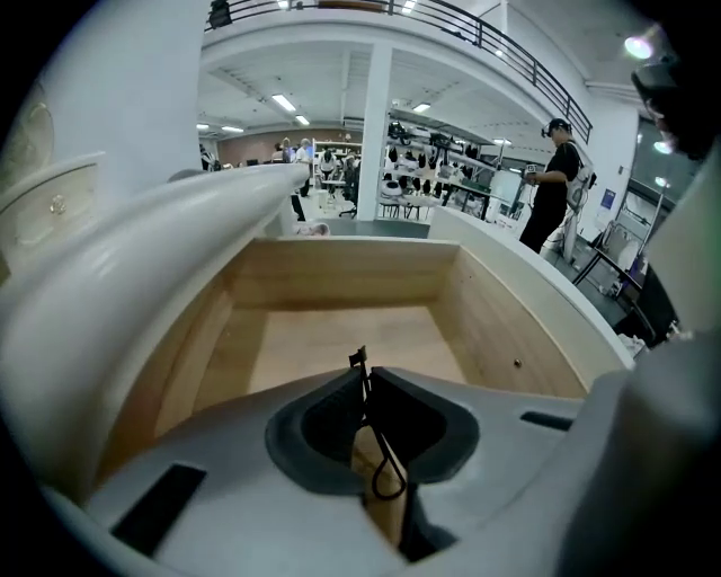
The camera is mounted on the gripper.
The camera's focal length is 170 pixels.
range to the spot at column 370, row 312: 177 mm.
which nearer the spot at column 425, row 177 or the spot at column 269, row 310: The spot at column 269, row 310.
distance camera to the spot at column 358, row 285: 172 mm.
the spot at column 435, row 310 distance from lens: 187 mm.
distance between the spot at column 435, row 310 and the spot at column 414, row 136: 2638 mm.
nearer to lens (the spot at column 442, row 295 / the spot at column 414, row 136): The spot at column 442, row 295.
